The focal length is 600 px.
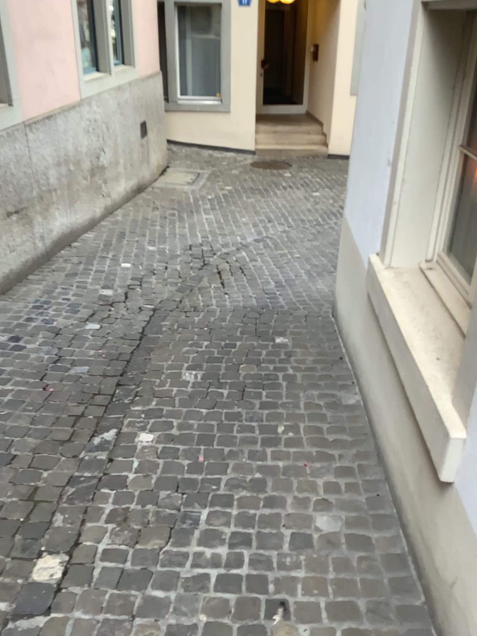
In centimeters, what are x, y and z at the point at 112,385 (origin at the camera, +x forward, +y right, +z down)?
(324, -67, 36)

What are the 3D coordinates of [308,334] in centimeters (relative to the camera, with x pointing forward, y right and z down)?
(384, 45, 11)

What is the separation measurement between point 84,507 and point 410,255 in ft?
5.54

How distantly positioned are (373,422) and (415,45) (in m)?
1.55

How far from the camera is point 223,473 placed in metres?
2.53

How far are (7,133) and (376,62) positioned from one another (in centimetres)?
285

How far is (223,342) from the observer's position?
374 centimetres

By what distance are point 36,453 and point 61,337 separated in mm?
1246

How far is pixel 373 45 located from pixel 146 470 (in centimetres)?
218

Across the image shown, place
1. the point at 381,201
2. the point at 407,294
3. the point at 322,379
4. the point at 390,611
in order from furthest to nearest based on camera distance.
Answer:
the point at 322,379 → the point at 381,201 → the point at 407,294 → the point at 390,611

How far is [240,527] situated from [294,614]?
427 millimetres

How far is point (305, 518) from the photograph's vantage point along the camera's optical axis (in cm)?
225

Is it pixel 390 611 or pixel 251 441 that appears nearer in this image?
pixel 390 611

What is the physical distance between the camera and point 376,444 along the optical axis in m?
2.64

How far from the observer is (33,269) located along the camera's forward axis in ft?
15.8

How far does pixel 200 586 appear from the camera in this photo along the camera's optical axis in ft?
6.42

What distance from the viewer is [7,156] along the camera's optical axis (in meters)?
4.38

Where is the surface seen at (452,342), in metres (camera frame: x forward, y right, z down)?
(1.92, 0.69, 0.08)

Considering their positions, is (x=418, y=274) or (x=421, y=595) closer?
(x=421, y=595)

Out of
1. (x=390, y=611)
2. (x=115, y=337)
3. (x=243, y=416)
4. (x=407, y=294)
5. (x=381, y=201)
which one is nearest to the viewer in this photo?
(x=390, y=611)

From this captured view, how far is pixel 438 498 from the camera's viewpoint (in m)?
1.79

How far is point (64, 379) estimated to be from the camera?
10.7 ft

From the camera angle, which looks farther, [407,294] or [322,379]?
[322,379]
